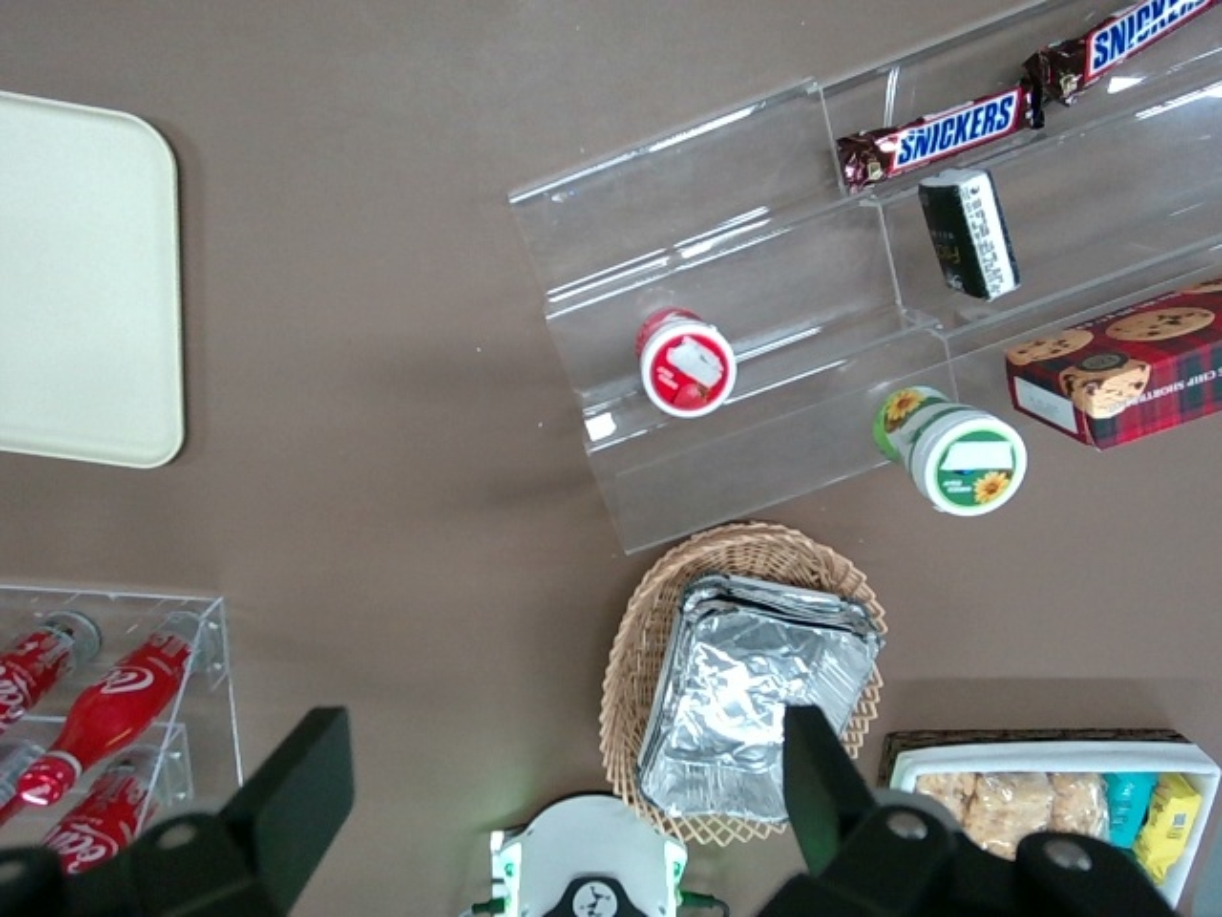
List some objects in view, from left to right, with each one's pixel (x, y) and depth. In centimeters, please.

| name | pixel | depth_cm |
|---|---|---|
| clear plastic tray | [661, 205] | 54.1 |
| white cup with red lid | [688, 367] | 41.5 |
| silver foil package | [741, 650] | 56.8 |
| round wicker basket | [764, 551] | 62.1 |
| clear plastic tray | [804, 434] | 50.7 |
| clear plastic bottle holder | [831, 300] | 57.5 |
| chocolate bar | [869, 157] | 47.3 |
| small black box | [963, 214] | 41.9 |
| white jar with green label | [967, 461] | 37.7 |

